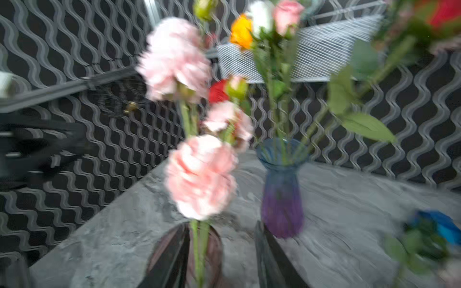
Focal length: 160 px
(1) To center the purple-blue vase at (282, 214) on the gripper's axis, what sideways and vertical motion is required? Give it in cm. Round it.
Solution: 14 right and 23 down
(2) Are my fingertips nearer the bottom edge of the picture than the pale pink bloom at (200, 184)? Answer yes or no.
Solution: yes
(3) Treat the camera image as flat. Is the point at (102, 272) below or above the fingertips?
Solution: below
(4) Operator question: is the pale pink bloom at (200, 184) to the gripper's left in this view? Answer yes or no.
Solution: yes
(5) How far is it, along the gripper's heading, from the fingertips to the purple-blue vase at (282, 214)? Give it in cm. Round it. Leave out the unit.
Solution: 21
